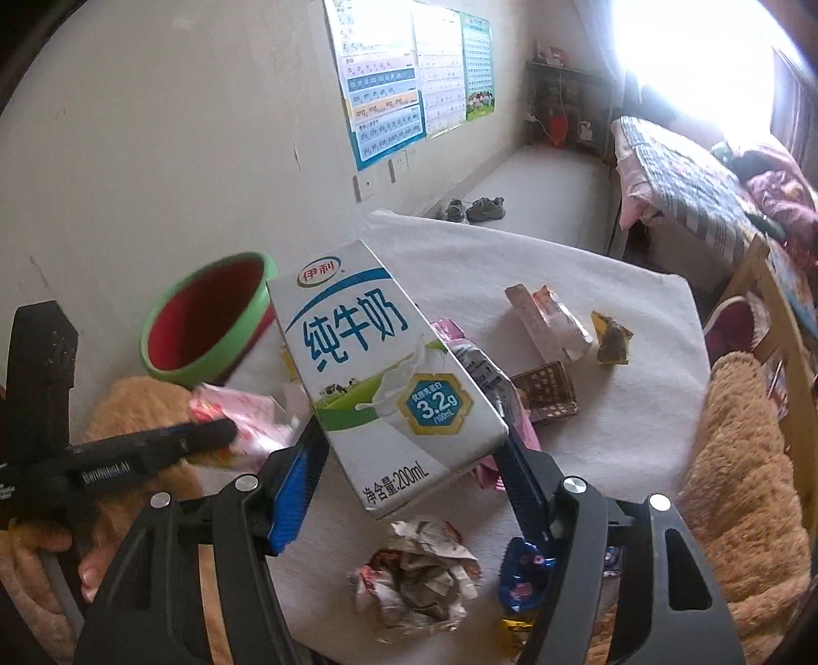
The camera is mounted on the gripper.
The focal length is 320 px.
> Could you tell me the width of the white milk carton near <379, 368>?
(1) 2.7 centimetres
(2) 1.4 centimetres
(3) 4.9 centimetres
(3) 4.9 centimetres
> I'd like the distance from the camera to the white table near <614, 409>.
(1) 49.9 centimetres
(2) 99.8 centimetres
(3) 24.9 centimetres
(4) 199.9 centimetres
(3) 24.9 centimetres
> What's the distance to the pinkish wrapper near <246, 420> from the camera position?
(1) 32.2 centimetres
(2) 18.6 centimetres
(2) 18.6 centimetres
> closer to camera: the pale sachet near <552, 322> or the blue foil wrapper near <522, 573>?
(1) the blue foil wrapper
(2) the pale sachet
(1) the blue foil wrapper
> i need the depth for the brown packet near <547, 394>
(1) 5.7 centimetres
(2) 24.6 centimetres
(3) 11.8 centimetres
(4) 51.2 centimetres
(2) 24.6 centimetres
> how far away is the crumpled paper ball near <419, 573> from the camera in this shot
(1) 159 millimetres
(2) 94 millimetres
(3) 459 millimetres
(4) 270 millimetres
(1) 159 millimetres
